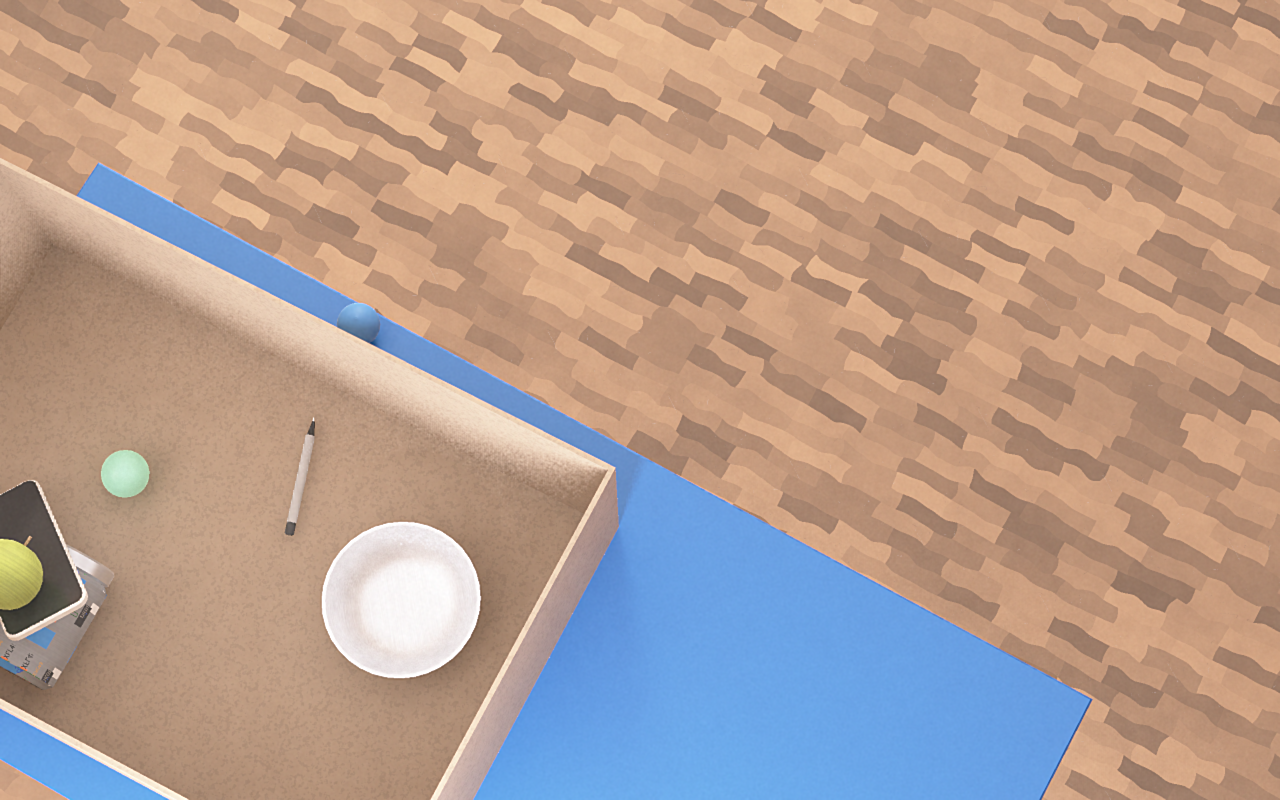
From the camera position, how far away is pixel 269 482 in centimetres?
223.5

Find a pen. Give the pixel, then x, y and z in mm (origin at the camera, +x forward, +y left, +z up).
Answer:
(300, 480), at (2226, 308, -73)

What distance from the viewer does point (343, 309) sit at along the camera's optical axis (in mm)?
2251

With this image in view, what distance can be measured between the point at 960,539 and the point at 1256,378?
17.39 inches

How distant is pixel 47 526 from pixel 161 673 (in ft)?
0.54

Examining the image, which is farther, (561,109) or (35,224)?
(561,109)

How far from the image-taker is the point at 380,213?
3.22m

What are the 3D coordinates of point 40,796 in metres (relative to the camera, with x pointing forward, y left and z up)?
(3.015, 0.737, -0.487)

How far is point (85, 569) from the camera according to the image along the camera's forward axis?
2.15 m

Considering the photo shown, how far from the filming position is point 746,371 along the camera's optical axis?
315.9 cm

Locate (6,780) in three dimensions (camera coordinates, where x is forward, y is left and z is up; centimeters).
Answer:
(302.1, 78.0, -46.9)

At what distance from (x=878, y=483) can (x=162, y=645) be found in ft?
3.88

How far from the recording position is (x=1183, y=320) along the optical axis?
10.416 feet

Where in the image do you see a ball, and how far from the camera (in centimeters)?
(125, 473), 219.5 centimeters

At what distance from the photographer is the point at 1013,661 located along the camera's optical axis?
219.0 centimetres

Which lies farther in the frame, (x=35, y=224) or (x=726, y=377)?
(x=726, y=377)

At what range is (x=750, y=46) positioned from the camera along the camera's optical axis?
10.766 feet

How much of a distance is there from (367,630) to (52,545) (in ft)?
0.94
